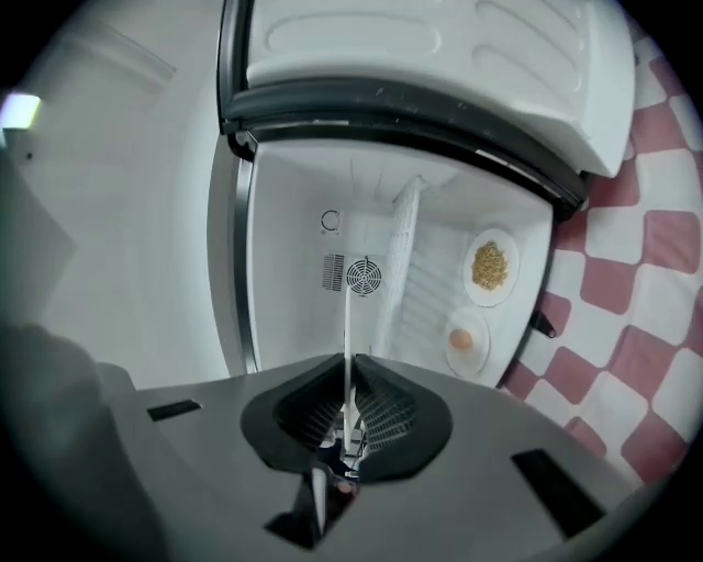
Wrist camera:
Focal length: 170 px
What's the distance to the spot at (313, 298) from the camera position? 40.7 cm
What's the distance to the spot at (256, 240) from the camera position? 18.4 cm
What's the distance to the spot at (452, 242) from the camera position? 36.5 cm
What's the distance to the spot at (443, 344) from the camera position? 41.0 cm
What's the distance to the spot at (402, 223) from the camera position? 25.0 cm
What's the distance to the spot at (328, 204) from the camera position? 34.9 cm
